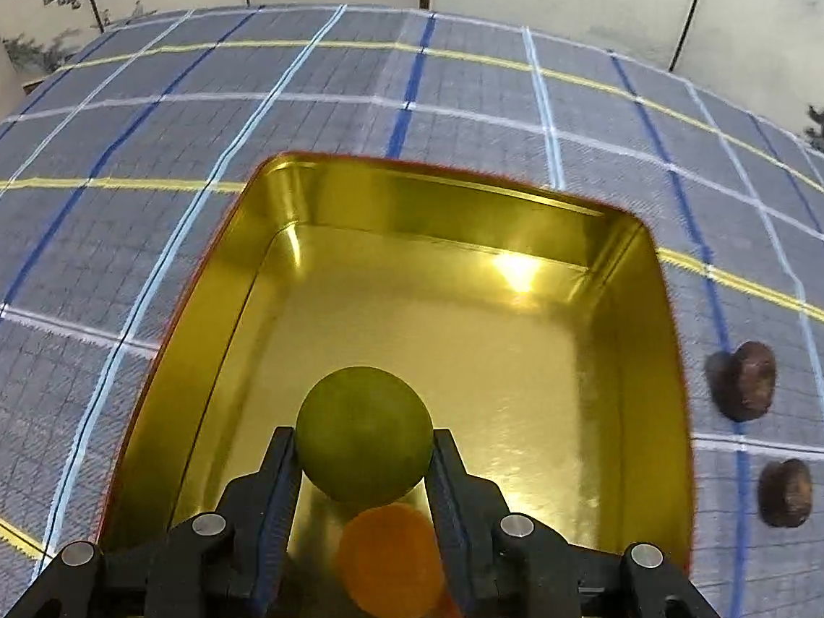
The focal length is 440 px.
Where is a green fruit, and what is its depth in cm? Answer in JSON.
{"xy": [364, 434], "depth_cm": 9.9}
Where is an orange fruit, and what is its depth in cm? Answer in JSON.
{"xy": [388, 564], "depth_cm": 12.0}
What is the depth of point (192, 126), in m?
0.286
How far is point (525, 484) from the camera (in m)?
0.156
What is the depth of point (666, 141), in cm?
28.5
